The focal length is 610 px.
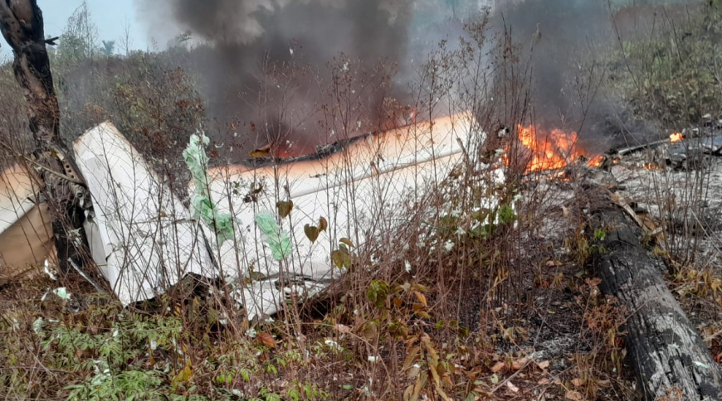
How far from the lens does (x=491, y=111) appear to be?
171 inches

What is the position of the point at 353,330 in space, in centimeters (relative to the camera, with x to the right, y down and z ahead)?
(-3, 58, 269)

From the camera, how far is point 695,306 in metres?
4.11

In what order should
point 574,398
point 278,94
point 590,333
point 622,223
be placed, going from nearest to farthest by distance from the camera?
1. point 574,398
2. point 590,333
3. point 622,223
4. point 278,94

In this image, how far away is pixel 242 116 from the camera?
8.54 meters

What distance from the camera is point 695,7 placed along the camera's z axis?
12779mm

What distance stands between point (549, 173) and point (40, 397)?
4094 mm

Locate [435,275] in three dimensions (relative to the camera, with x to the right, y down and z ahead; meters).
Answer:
(0.49, 0.50, 4.08)

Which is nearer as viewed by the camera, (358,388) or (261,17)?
(358,388)

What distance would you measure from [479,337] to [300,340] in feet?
4.51

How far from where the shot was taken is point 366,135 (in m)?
4.57

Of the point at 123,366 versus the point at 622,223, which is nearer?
the point at 123,366

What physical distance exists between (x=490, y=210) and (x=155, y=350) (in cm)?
233

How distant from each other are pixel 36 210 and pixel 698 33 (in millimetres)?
7711

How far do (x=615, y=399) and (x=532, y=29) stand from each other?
8826 mm

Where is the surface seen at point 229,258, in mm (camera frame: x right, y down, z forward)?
(-968, 424, 4406)

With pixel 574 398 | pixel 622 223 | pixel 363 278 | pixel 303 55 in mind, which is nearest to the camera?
pixel 574 398

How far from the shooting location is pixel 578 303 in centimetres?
383

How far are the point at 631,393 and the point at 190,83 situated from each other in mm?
7121

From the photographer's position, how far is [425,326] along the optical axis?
3799 mm

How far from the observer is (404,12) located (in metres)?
10.3

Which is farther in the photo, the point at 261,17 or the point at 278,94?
the point at 261,17

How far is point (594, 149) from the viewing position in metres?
8.40
